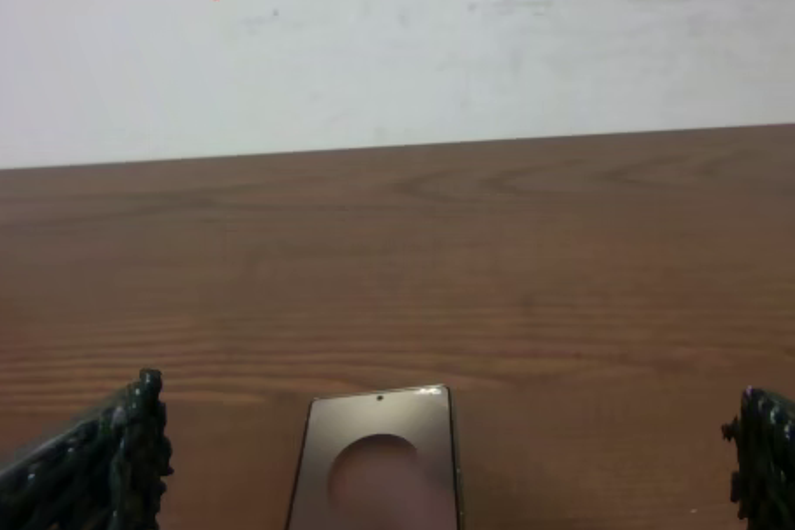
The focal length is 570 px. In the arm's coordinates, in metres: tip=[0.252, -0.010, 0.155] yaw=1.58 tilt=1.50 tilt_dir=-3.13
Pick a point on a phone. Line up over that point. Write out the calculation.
Phone: pixel (377, 485)
Spot straight below the gripper: below the picture
Offset right in the picture ≈ -0.047 m
Offset up in the picture ≈ 0.103 m
Picture right, in the arm's axes = (cos(yaw), sin(yaw)) = (cos(1.58), sin(1.58)) = (-0.009, 1.000)
Picture up, in the arm's axes = (-sin(yaw), cos(yaw)) = (-1.000, -0.009)
Move = offset right × picture right + offset up × picture up = -0.047 × (-0.009, 1.000) + 0.103 × (-1.000, -0.009) = (-0.103, -0.048) m
Goal = tip + move = (0.252, -0.010) + (-0.103, -0.048) = (0.149, -0.058) m
Length of the move = √((-0.103)² + (-0.048)²) = 0.114 m
Lined up to begin with (within 0.02 m)? 0.114 ≥ 0.02, so no
